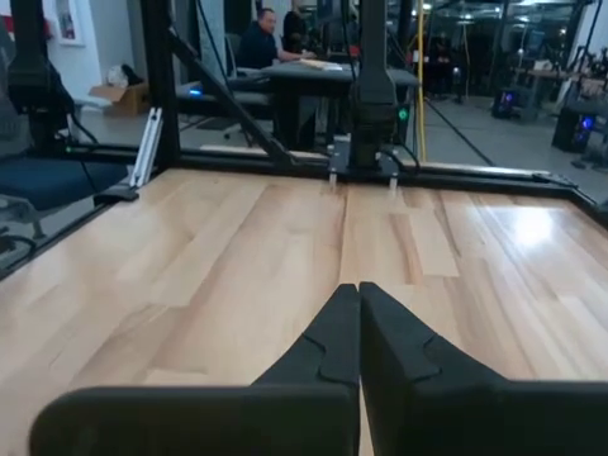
Input: Guess how far the spot at column 132, row 275 is from the lens. (in feet) Reply in plain English.
Output: The spot at column 132, row 275 lies at roughly 1.4ft from the camera.
Input: Please give distance of the spot at column 473, row 22 from the spot at column 132, row 275. (in feet) Reply in plain English.
Output: The spot at column 473, row 22 and the spot at column 132, row 275 sit about 21.2ft from each other.
Input: Is the spot at column 531, row 133 further away from the camera than the spot at column 237, row 95? True or false?
Output: true
Input: Estimate depth: the spot at column 247, row 350. (in feet) Reply in plain English.
Output: The photo places the spot at column 247, row 350 at a depth of 1.1ft.
Input: If I'm looking through this camera, how far away is the spot at column 128, row 27? (in feet) Reply in plain English.
Output: The spot at column 128, row 27 lies at roughly 18.6ft from the camera.
Input: I want to know how far the spot at column 473, row 22 is from the camera. (in feet) Reply in plain English.
Output: The spot at column 473, row 22 is at a depth of 18.4ft.
Input: How far from the camera would you say the spot at column 475, row 242 is? (in feet) Reply in plain English.
Output: The photo places the spot at column 475, row 242 at a depth of 1.7ft.
Input: How far is the spot at column 475, row 242 located from the spot at column 247, row 350? (in feet) Reply in plain English.
Output: Straight-line distance, the spot at column 475, row 242 to the spot at column 247, row 350: 1.1ft.
